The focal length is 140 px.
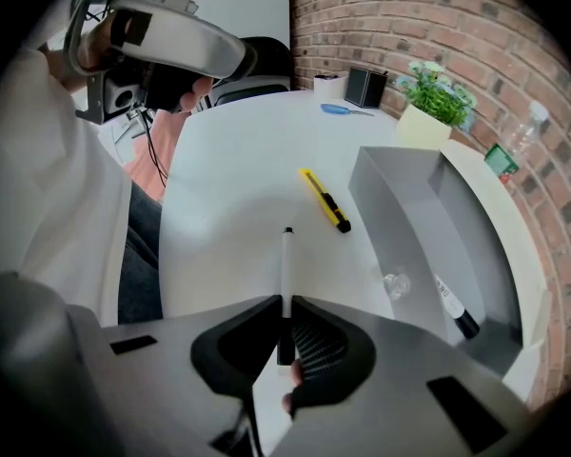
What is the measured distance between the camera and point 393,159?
4.73 inches

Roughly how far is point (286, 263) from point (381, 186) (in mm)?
99

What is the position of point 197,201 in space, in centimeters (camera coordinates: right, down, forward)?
(-11.5, -3.5, 17.0)

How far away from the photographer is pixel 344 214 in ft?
0.47

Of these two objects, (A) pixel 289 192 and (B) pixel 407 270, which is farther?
(A) pixel 289 192

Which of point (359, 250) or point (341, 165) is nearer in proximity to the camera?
point (359, 250)

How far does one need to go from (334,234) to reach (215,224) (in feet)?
0.42

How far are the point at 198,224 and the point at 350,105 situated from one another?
51.9cm

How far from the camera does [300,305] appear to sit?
0.299ft

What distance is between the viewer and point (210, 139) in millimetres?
254

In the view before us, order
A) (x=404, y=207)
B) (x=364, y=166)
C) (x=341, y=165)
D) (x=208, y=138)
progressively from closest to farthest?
(x=364, y=166), (x=404, y=207), (x=341, y=165), (x=208, y=138)

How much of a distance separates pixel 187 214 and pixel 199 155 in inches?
5.43

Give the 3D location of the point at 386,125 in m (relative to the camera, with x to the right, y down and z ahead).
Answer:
(0.258, -0.265, 0.272)

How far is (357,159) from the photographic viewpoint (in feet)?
0.42

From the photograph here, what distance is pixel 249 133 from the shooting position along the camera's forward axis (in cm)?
24.8

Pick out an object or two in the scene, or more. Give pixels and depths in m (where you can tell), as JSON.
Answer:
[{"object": "black-capped marker", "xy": [452, 306]}, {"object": "white pen", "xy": [285, 265], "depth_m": 0.115}, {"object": "open grey box", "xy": [417, 225], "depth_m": 0.127}, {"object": "yellow utility knife", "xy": [327, 202], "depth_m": 0.143}]

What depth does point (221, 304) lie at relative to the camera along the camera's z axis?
0.11 meters

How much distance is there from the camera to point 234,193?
17.1 centimetres
